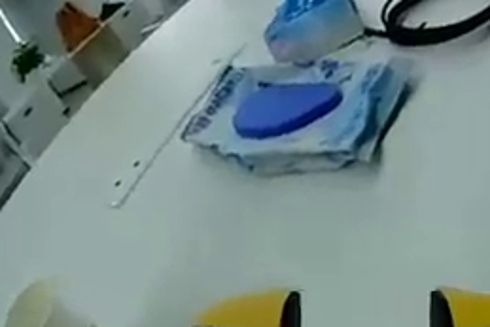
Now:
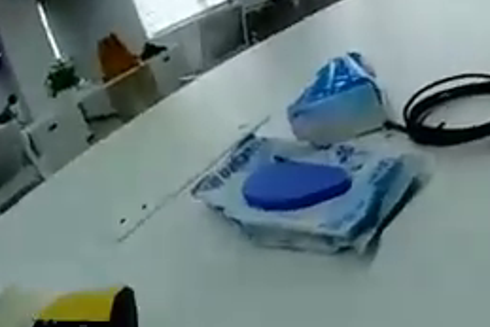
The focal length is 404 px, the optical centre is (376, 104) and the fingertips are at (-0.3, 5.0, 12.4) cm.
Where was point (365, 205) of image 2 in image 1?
[363, 115]
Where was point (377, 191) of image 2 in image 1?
[372, 99]
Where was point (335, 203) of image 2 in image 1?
[331, 118]
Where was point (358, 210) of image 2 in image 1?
[356, 121]
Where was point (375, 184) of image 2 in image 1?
[368, 92]
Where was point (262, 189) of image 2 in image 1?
[253, 119]
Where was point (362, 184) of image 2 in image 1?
[354, 94]
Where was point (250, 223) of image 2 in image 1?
[248, 155]
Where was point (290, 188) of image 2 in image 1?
[281, 111]
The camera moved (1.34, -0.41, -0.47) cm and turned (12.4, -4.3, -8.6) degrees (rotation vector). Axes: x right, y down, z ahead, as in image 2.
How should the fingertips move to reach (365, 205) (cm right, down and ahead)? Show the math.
In image 1: (363, 115)
Lens distortion: small
Corrected for the turn = (363, 115) rotated by (-12.4, 4.3, 8.6) degrees = (385, 204)
Shift in x = 385 - 365 = 20 px
Pixels from centre = 385 - 376 = 9 px
Depth = (focal length * move right - pixels from centre * move ahead) / shift = (404 * 1.34 - 9 * (-0.47)) / 20 = (541.36 - (-4.23)) / 20 = 545.59 / 20 = 27.3 cm
Right of the camera = (x - centre x) * depth / focal length = (365 - 376) * 27.3 / 404 = -0.7 cm
Down from the camera = (y - centre y) * depth / focal length = (205 - 104) * 27.3 / 404 = 6.8 cm
Offset = (right, down, depth) - fingertips = (-0.7, 6.8, 27.3) - (-0.3, 5.0, 12.4) = (-0.4, 1.8, 14.9) cm
Between the fingers? no
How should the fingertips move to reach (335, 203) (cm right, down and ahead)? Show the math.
In image 1: (331, 118)
Lens distortion: small
Corrected for the turn = (331, 118) rotated by (-12.4, 4.3, 8.6) degrees = (352, 202)
Shift in x = 352 - 335 = 17 px
Pixels from centre = 352 - 376 = -24 px
Depth = (focal length * move right - pixels from centre * move ahead) / shift = (404 * 1.34 - (-24) * (-0.47)) / 17 = (541.36 - 11.28) / 17 = 530.08 / 17 = 31.2 cm
Right of the camera ≈ -3.2 cm
Down from the camera ≈ 7.8 cm
Offset = (right, down, depth) - fingertips = (-3.2, 7.8, 31.2) - (-0.3, 5.0, 12.4) = (-2.9, 2.8, 18.8) cm
Between the fingers? no
